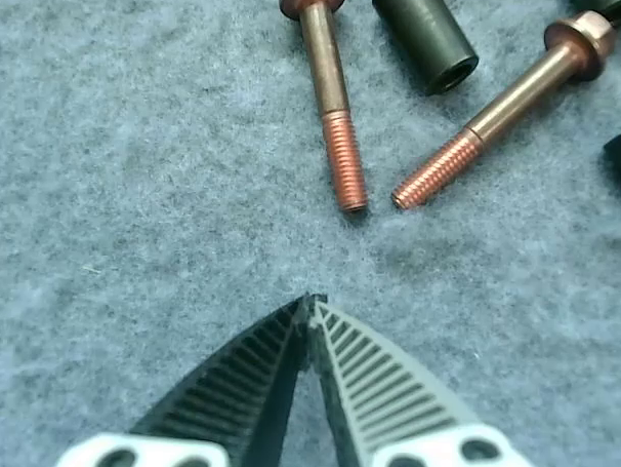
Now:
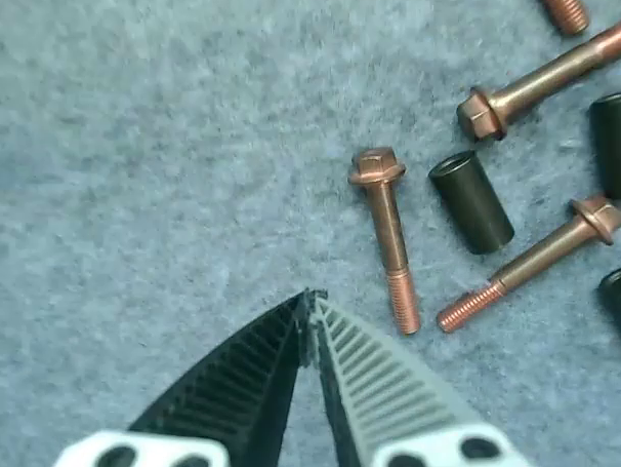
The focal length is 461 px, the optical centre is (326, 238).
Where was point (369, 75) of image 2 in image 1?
out of view
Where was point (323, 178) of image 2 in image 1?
[256, 24]
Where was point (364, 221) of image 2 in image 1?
[300, 73]
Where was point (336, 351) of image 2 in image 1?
on the gripper
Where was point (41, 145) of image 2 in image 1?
out of view
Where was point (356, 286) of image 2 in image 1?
[287, 158]
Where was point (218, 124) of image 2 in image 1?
out of view
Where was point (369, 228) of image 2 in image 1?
[305, 80]
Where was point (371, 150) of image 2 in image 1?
out of view
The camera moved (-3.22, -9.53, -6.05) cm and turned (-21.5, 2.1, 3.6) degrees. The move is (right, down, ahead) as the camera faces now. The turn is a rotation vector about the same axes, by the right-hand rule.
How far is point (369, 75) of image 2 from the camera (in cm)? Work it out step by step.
Match in image 1: out of view, so can't triangulate
Depth ≈ 16.5 cm
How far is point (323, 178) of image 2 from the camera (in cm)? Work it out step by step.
Match in image 1: (256, 24)
Lens distortion: small
With the camera's turn undone = (256, 24) rotated by (21.5, -2.1, -3.6) degrees = (189, -241)
Parallax in y = -241 − 178 = -419 px
Pixels from centre = -241 − 238 = -479 px
Depth = (focal length × move down − pixels from centre × move ahead) ÷ parallax = (461 × (-9.53) − (-479) × (-6.05)) ÷ (-419) = (-4393.33 − 2897.95) ÷ (-419) = -7291.28 ÷ (-419) = 17.4 cm
